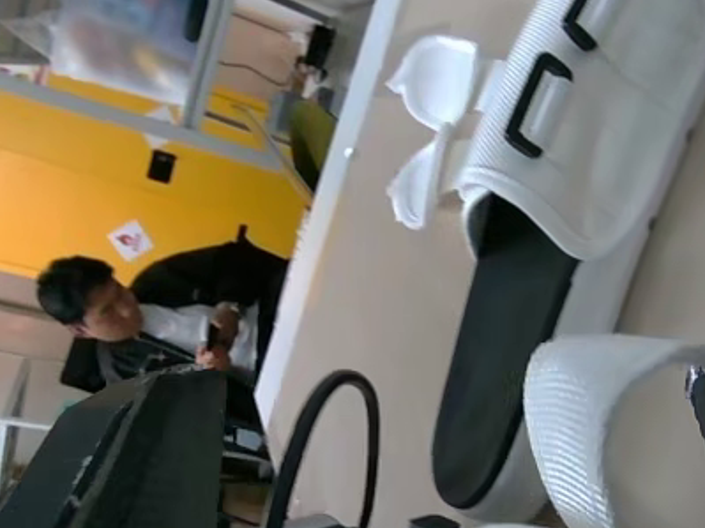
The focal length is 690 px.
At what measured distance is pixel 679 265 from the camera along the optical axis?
234mm

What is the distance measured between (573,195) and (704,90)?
61mm

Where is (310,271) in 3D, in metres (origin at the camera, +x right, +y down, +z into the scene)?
(-0.046, 0.009, 0.770)

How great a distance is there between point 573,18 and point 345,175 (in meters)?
0.51

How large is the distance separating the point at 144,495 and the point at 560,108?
194 millimetres

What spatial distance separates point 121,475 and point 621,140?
0.693ft

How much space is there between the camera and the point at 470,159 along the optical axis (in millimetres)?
247

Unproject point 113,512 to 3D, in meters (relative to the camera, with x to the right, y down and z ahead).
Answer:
(-0.022, 0.023, 0.063)

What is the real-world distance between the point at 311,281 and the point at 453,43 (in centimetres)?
44.6

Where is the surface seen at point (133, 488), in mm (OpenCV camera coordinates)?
(-21, 22, 66)

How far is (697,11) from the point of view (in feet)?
0.76

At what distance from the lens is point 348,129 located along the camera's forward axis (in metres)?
0.78

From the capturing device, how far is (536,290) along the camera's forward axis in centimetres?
26.1

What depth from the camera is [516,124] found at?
223 millimetres

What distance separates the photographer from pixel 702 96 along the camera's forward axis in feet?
0.78

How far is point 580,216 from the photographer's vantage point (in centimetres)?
23.4

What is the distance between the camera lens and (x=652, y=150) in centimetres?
23.6
